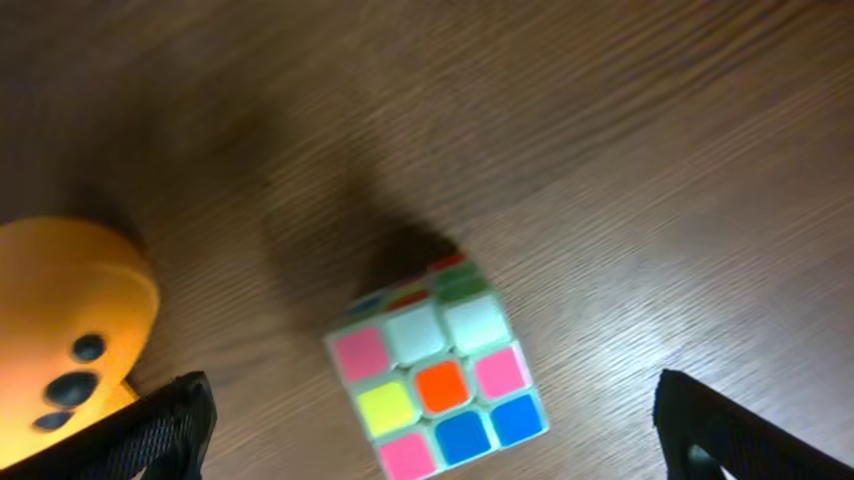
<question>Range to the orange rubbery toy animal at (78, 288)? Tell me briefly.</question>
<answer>Estimated at 5.5 inches.</answer>
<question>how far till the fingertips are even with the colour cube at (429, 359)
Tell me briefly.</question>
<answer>Estimated 1.3 inches.</answer>
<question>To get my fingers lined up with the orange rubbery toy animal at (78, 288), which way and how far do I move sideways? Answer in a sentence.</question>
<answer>My estimate is 4.4 inches left.</answer>
